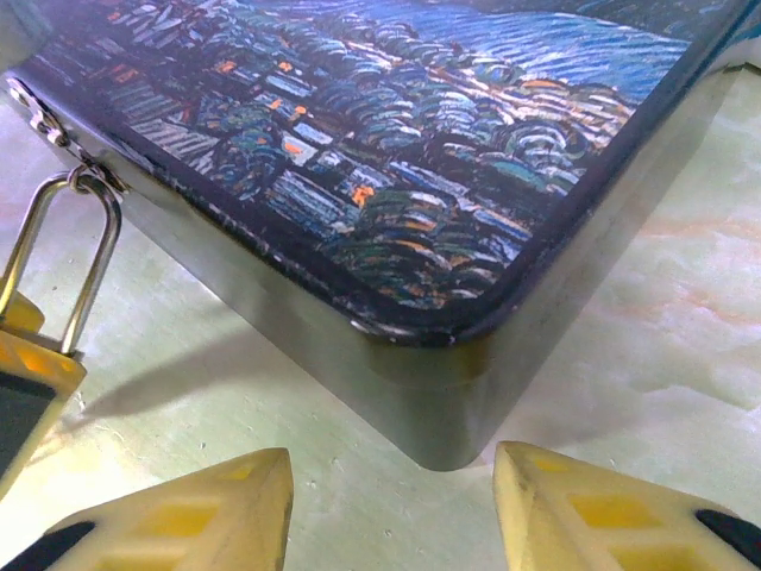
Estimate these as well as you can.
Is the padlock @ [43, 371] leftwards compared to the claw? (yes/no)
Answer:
Yes
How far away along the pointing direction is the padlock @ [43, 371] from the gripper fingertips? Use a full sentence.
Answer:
Looking down the gripper's axis, the fingertips are behind the padlock @ [43, 371] by 2.8 centimeters.
